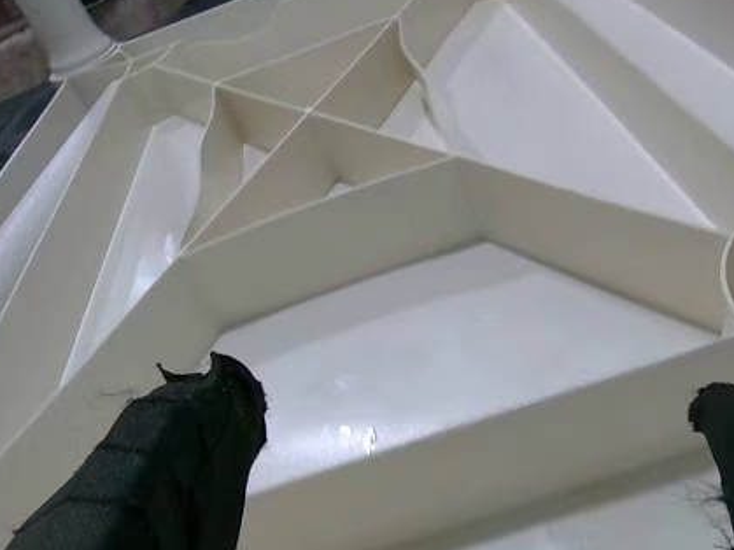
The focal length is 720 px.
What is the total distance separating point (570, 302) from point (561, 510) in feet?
0.205

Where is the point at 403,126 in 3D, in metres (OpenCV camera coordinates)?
(0.015, -0.058, 0.286)

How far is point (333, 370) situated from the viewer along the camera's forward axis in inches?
7.97

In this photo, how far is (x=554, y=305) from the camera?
0.616 feet

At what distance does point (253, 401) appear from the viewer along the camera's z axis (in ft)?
0.332

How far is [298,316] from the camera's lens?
22.6 centimetres

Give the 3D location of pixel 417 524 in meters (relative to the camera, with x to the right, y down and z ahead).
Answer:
(0.011, 0.052, 0.147)

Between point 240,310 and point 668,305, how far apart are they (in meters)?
0.129

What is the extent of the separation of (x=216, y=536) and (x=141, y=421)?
0.052ft

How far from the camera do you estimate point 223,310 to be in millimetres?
231

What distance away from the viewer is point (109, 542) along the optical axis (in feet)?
0.207

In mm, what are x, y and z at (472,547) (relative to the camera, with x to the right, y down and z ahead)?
(21, 56, 143)

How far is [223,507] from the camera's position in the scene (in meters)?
0.086

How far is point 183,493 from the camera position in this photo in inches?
3.00

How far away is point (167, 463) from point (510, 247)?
0.155 m

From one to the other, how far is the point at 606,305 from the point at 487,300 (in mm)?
34

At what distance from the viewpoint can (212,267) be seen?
22.5 cm
